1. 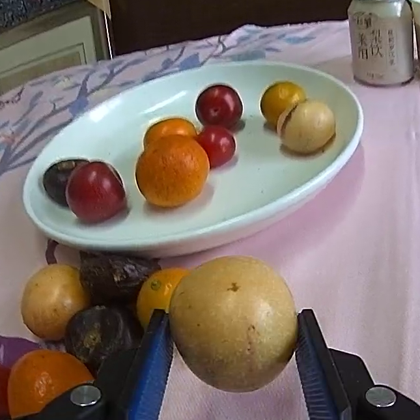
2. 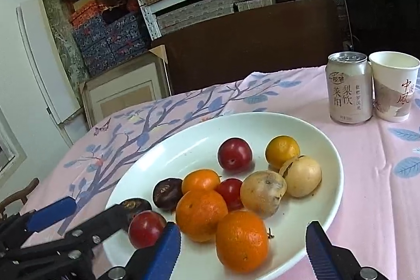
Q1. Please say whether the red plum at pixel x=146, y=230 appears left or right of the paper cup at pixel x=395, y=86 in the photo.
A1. Left

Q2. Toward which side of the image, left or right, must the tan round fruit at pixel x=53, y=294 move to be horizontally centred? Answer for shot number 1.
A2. Right

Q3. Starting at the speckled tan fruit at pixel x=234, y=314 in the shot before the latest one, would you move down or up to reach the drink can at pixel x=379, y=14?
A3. Up

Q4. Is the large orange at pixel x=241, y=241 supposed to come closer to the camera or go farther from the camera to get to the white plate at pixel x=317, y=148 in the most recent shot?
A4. Farther

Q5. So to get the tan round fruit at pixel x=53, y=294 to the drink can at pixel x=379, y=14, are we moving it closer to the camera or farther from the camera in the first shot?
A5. Farther

